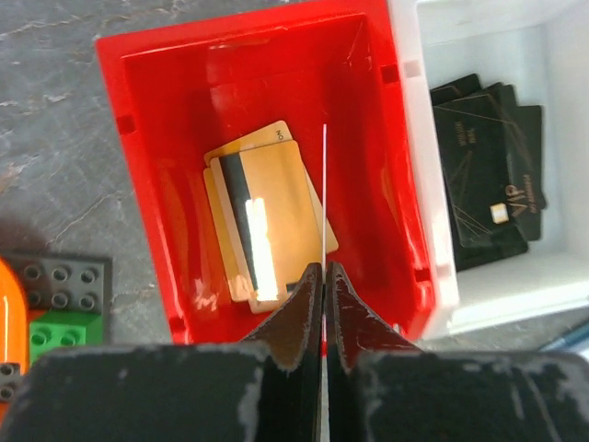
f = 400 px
Q1. Depth of the spot at (x=194, y=122) from the viewer?
Options: 801 mm | 433 mm | 234 mm
A1. 234 mm

Q2. What's the camera's distance to the spot at (x=57, y=199)?
Options: 257 mm | 136 mm
A2. 257 mm

Q3. Distance of the spot at (x=214, y=402) from the lens?
Options: 31 mm | 47 mm
A3. 31 mm

Q4. Work out how far the spot at (x=34, y=200) is from the camera's viewpoint.
Options: 1188 mm | 553 mm | 2551 mm | 258 mm
A4. 258 mm

Q5. Would the spot at (x=119, y=112) be farther from the viewpoint than the spot at (x=314, y=86)?
Options: No | Yes
A5. No

Q6. How far off is the spot at (x=167, y=305) from whoever took this picture?
Options: 182 mm | 354 mm
A6. 182 mm

